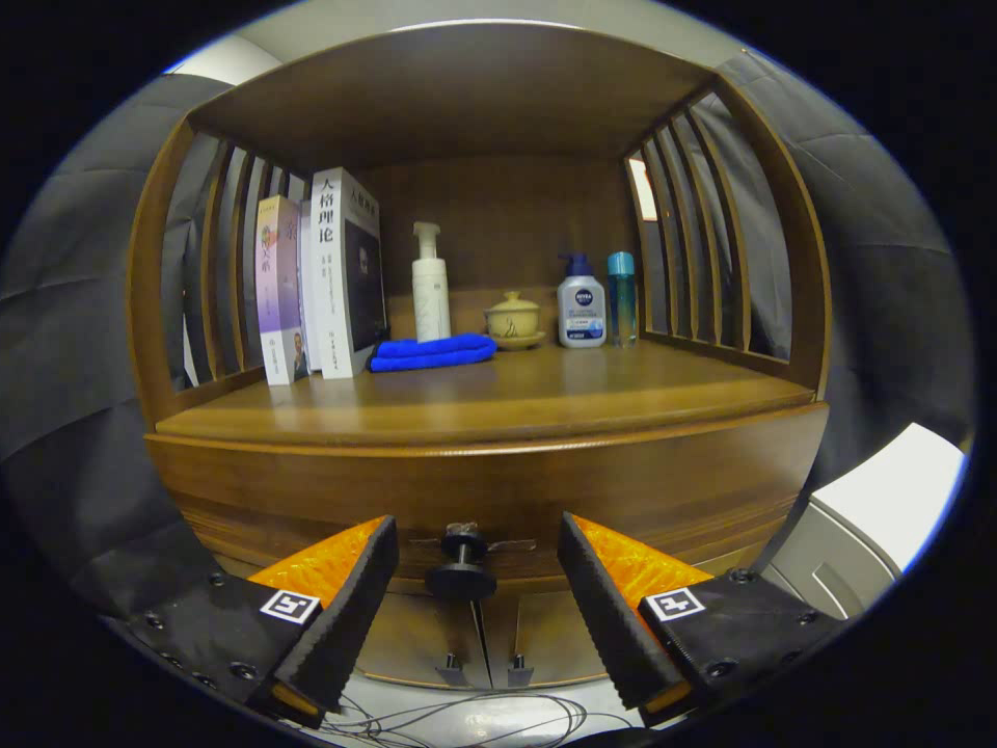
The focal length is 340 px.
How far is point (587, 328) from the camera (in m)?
0.411
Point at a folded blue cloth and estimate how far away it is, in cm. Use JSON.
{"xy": [434, 350], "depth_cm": 35.1}
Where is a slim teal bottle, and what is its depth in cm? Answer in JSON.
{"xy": [622, 298], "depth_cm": 40.2}
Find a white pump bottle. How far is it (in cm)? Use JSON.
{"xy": [430, 284], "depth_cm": 38.5}
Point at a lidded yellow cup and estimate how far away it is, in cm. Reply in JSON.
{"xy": [513, 317], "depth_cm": 40.5}
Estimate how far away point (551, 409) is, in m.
0.199
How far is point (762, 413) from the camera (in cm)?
16.8
